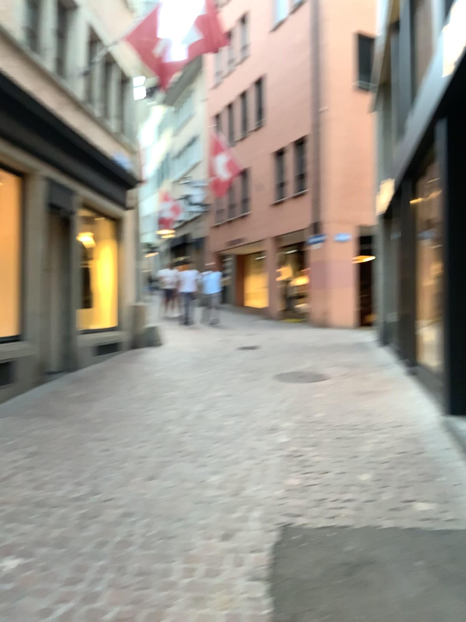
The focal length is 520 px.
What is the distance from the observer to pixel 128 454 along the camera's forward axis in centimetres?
395

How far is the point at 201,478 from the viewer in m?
3.45

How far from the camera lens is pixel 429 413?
15.8ft

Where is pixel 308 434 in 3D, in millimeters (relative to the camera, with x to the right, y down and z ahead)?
(639, 1095, 4371)

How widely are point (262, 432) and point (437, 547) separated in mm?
2080

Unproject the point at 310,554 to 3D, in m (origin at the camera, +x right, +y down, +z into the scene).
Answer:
(0.38, 1.19, 2.49)

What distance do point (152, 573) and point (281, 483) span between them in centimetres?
122

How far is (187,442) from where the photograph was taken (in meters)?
4.24

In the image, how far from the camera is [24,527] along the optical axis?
283cm

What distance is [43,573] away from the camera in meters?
2.38

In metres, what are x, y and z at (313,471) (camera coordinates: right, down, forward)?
(0.55, 1.14, 3.55)

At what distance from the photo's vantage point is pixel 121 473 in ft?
11.7

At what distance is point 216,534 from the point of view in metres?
2.68

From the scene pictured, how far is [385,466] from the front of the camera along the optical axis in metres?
3.60

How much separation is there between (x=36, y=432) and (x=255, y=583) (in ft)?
9.45
